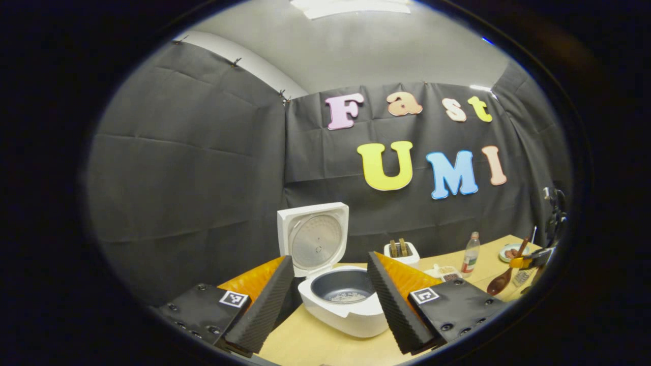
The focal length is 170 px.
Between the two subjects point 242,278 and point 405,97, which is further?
point 405,97

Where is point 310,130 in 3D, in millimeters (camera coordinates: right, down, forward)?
(-103, -411, 1036)

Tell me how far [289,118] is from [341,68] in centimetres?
189.3

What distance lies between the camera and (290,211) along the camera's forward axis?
38.7cm

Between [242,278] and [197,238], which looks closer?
[242,278]

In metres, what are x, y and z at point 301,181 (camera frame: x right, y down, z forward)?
(-0.149, -0.021, 1.004)

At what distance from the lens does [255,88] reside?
2.878 ft

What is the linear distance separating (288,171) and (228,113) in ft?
1.87

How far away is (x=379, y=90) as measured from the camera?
875mm

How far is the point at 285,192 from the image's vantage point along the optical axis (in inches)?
41.38

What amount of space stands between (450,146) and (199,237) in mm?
1349

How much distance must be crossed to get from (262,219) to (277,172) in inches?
14.41

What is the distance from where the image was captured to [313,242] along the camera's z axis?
43.5 cm

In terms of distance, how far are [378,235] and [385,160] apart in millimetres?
464

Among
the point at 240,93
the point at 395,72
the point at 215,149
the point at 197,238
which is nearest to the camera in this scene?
the point at 197,238

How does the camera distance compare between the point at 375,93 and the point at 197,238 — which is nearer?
the point at 197,238

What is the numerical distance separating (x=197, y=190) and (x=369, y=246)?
0.91 m

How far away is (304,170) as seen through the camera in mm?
1010

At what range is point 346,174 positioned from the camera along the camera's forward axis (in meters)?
0.90

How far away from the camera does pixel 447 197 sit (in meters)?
0.70

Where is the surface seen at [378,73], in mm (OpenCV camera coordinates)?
(845, -2000, 1925)

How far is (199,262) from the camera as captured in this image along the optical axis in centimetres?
44.0

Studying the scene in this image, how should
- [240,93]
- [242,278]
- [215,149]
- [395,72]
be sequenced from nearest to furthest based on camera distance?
[242,278] → [215,149] → [240,93] → [395,72]
